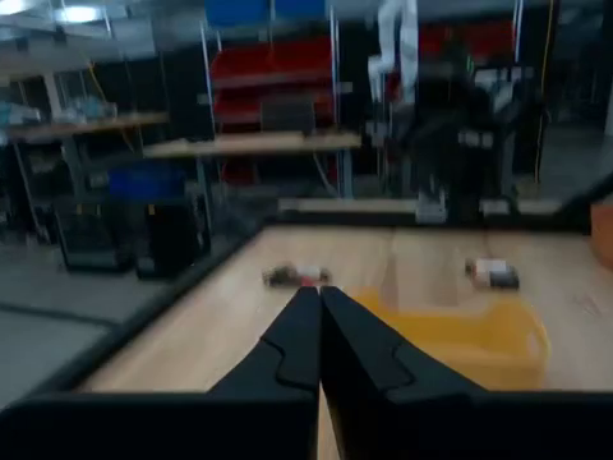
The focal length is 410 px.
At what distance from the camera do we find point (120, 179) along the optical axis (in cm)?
340.1

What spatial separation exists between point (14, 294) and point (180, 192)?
145.5 centimetres

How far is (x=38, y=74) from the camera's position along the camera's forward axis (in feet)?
13.953

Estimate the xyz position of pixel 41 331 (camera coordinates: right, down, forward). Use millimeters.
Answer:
(-1417, 542, 2098)

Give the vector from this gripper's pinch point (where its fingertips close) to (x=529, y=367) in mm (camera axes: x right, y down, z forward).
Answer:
(149, 74, 181)

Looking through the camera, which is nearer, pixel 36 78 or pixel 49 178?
pixel 49 178

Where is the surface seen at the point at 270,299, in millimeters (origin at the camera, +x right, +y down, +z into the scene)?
(-48, 89, 530)

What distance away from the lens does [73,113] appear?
12.418 ft

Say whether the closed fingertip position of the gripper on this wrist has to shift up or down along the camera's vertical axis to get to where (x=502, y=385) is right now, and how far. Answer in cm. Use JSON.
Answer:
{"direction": "down", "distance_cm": 8.8}

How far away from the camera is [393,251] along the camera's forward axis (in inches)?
26.23

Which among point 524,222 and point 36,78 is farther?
point 36,78

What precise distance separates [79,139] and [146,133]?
2.227 ft

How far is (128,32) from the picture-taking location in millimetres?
4270

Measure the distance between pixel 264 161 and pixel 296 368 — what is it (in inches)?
141.63

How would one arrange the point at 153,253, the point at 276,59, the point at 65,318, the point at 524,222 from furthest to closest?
the point at 276,59 → the point at 153,253 → the point at 65,318 → the point at 524,222

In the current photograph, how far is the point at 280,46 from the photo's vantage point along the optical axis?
366.7 centimetres

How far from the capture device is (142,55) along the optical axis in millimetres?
4282

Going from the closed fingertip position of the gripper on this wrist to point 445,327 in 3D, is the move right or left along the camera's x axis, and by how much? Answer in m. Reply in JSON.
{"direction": "right", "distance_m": 0.125}

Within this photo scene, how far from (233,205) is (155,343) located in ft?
11.667

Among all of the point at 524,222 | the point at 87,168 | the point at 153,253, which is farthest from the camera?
the point at 87,168

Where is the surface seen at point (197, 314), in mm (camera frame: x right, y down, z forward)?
(-136, 105, 502)

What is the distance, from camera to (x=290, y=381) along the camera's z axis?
59 millimetres

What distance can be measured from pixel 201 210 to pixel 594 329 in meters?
2.419

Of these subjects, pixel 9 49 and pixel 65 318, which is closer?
pixel 65 318

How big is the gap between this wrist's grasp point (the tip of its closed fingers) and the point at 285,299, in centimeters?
42.4

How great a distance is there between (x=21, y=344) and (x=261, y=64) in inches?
114.31

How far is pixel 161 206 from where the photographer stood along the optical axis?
250.9 centimetres
